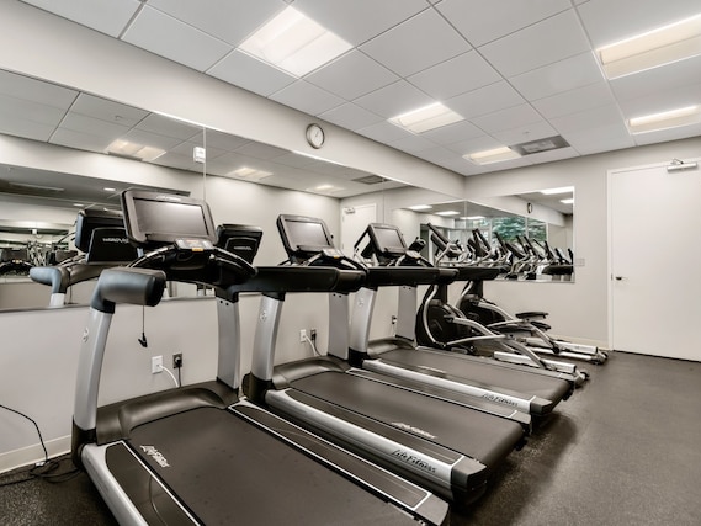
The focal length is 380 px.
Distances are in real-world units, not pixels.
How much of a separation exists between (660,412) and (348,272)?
2.79 meters

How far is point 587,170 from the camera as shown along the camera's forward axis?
5633mm

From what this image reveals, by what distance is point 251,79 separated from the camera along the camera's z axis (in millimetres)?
3270

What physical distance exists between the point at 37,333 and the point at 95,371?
2.40 feet

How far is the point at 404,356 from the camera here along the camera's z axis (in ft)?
11.8

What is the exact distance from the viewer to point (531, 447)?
2.40 metres

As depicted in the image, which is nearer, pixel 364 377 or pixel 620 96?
pixel 364 377

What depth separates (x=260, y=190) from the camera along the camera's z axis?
3.66 m

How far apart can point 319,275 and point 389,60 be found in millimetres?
1980

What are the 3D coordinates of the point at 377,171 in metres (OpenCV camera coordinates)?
(0.36, -1.23, 5.08)

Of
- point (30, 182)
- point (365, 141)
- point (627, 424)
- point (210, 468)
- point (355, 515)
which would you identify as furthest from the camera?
point (365, 141)

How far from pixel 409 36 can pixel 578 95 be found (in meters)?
2.05

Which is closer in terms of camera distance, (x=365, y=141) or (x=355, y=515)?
(x=355, y=515)

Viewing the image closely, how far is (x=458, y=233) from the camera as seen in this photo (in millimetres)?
6573

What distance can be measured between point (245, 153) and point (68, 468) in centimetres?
274

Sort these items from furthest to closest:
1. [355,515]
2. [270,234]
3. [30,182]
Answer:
[270,234] → [30,182] → [355,515]

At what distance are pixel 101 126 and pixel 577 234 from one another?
5983 millimetres

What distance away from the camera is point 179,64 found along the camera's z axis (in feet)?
9.89

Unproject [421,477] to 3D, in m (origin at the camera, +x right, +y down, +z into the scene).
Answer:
(0.33, 0.99, 1.76)

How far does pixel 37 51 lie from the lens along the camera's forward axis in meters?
2.30

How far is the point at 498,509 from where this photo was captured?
178 centimetres

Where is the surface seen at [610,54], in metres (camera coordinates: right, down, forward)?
(2.11, -1.70, 3.16)

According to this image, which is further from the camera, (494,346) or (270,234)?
(494,346)
